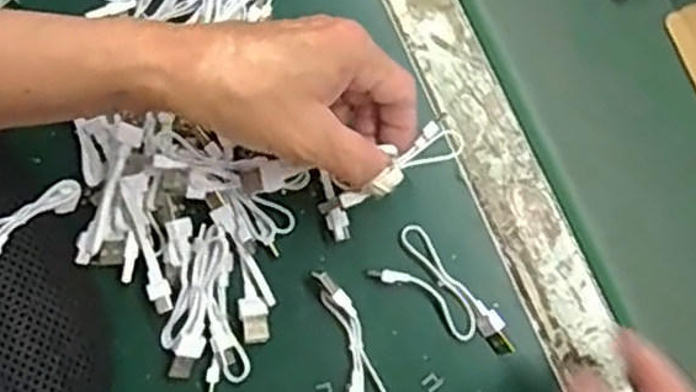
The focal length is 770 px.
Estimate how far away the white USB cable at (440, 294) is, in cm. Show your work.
Opposite edges: (403, 228), (512, 354)
Actual size ≈ 8.7 cm
Apparent size = sqrt((512 - 403)^2 + (354 - 228)^2) = 167 px
Distance from the camera = focal length * actual size / apparent size = 770 * 8.7 / 167 = 40.1 cm
